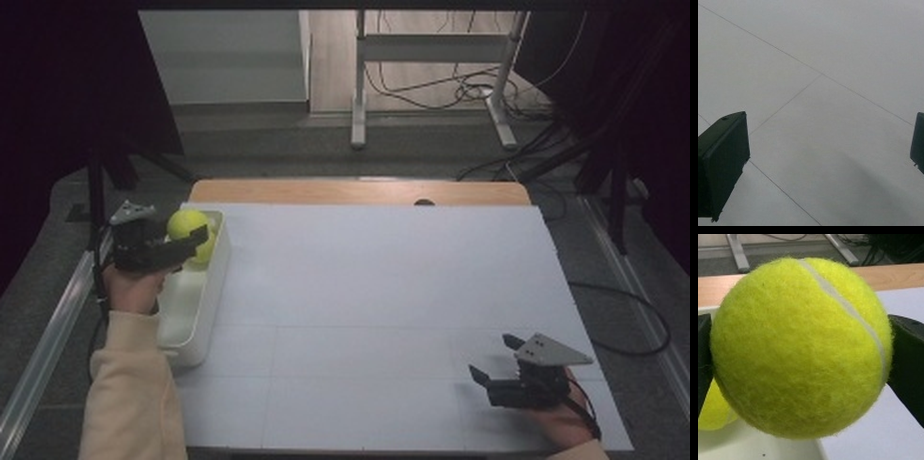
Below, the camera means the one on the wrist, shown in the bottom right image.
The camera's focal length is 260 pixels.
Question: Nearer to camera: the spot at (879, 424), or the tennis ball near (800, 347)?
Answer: the tennis ball near (800, 347)

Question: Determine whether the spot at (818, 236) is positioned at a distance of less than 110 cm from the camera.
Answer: no

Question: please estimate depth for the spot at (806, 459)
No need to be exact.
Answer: 17 cm

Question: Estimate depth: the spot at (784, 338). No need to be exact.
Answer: 6 cm

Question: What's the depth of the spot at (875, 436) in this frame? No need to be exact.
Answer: 27 cm

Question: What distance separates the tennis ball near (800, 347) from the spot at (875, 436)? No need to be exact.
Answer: 23 cm

